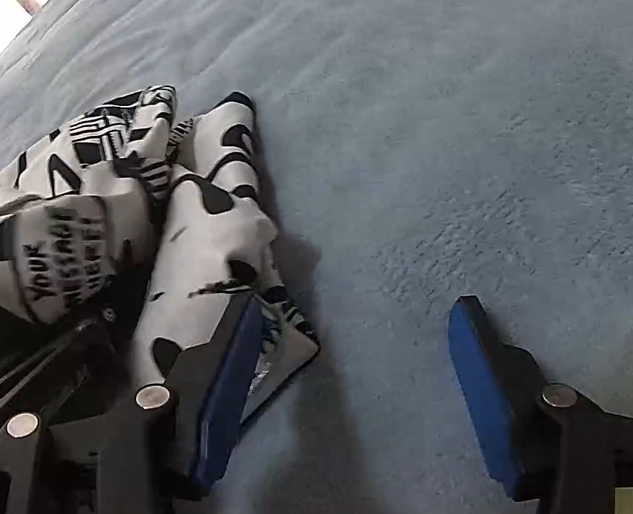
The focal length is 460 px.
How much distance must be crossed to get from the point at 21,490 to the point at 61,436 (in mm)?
19

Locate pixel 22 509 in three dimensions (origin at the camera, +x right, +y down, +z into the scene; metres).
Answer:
(-0.045, 0.041, 0.053)

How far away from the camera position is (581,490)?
5.4 centimetres

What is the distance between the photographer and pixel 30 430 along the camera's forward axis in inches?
2.74

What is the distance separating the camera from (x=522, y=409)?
0.254ft

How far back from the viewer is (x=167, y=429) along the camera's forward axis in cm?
7.7

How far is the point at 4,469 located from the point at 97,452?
1.9 centimetres

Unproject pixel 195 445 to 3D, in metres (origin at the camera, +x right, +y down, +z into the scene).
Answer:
(-0.021, 0.033, 0.074)

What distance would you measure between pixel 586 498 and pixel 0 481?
9.3cm

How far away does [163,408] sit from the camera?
7.8 centimetres

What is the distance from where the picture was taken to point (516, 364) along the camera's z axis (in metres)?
0.09

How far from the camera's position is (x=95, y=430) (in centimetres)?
7.8

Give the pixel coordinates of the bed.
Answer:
[484, 55]

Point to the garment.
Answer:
(123, 220)

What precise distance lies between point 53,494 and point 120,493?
0.69 inches

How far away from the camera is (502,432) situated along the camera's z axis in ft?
0.25
